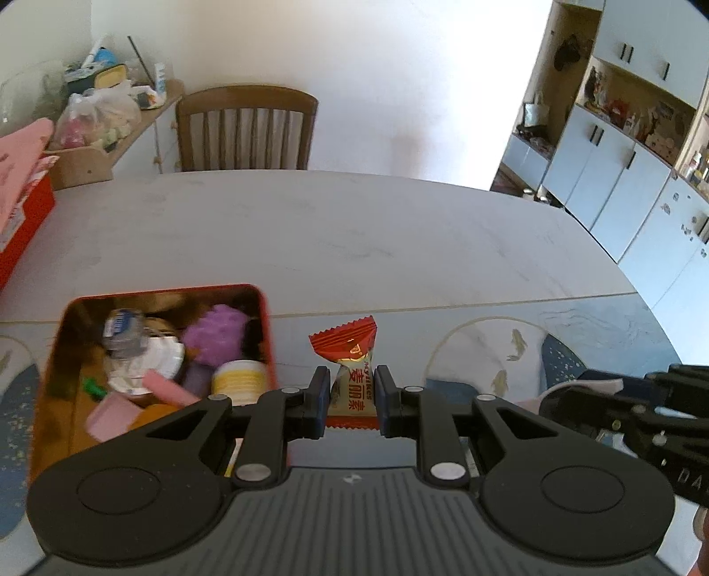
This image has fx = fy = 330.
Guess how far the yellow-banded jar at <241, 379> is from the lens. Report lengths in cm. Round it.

21 cm

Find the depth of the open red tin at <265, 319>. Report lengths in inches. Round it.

9 in

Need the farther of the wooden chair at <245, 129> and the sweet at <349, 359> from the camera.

the wooden chair

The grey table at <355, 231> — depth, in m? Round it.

0.43 m

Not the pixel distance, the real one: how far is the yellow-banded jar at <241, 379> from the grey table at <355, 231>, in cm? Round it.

27 cm

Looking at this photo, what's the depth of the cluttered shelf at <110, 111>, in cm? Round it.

46 cm

